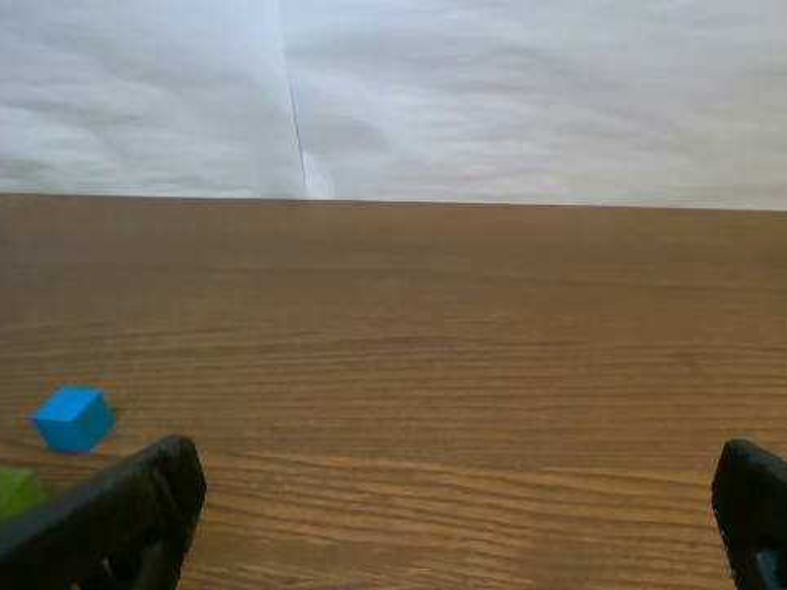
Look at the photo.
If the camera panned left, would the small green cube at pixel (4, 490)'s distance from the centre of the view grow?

no

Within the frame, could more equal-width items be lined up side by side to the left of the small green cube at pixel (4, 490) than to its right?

no

